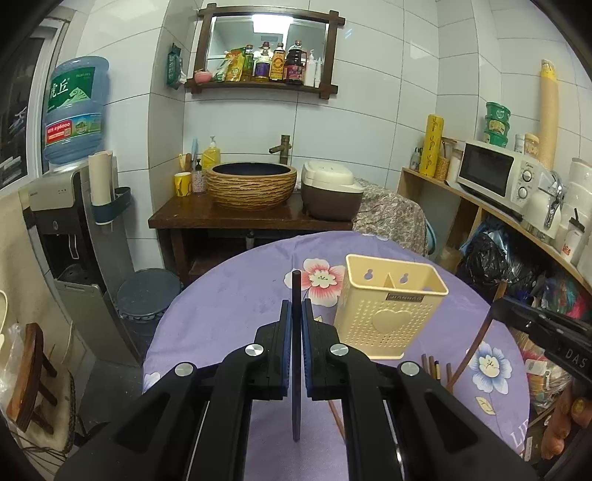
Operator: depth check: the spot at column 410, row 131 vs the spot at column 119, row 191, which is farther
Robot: spot at column 410, row 131
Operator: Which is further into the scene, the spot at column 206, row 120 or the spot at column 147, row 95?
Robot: spot at column 206, row 120
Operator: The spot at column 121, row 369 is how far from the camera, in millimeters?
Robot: 768
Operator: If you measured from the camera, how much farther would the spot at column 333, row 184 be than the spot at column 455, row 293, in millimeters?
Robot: 258
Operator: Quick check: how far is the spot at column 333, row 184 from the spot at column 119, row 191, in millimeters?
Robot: 794
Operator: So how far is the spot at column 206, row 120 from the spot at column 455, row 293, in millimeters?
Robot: 1270
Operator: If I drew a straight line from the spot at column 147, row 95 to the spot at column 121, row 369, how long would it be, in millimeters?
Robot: 1237
